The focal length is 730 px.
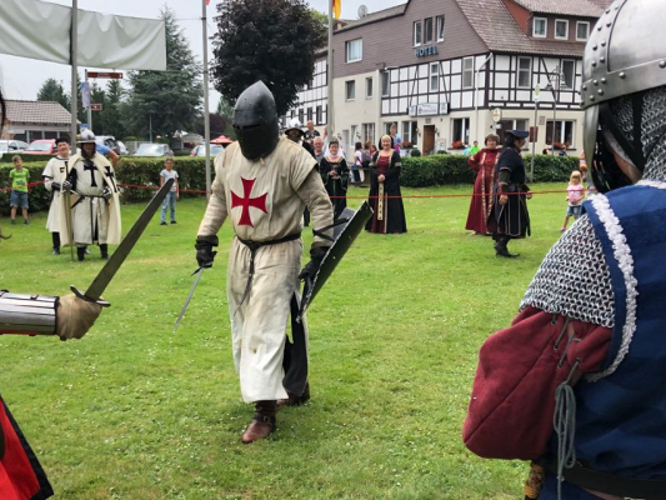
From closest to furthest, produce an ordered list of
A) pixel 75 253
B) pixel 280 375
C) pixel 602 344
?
pixel 602 344, pixel 280 375, pixel 75 253

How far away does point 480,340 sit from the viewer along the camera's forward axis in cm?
620

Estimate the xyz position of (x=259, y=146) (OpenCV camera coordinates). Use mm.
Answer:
(-438, -612, 4293)

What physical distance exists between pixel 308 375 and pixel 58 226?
7238 mm

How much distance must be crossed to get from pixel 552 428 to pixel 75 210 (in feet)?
32.9

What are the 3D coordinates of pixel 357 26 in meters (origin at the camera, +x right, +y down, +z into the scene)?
(1.39, -12.50, 40.72)

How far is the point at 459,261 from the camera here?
33.3 ft

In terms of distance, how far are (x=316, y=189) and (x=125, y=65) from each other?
870 centimetres

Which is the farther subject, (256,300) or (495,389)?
(256,300)

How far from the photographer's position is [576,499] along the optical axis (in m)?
1.45

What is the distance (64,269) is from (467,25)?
88.2 ft

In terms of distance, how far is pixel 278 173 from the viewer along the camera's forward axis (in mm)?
4273

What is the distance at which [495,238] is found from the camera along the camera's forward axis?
34.8ft

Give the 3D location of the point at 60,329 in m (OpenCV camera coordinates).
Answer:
(-0.75, 0.22, 1.96)

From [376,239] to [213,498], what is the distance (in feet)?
30.7

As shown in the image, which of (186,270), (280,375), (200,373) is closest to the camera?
(280,375)

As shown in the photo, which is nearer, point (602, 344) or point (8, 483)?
point (602, 344)

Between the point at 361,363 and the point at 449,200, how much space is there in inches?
577

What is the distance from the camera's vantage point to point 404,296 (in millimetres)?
8010

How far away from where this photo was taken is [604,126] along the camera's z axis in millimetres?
1547

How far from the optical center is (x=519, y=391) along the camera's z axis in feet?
4.35

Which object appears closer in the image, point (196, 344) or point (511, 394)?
point (511, 394)

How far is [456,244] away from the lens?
11710 millimetres
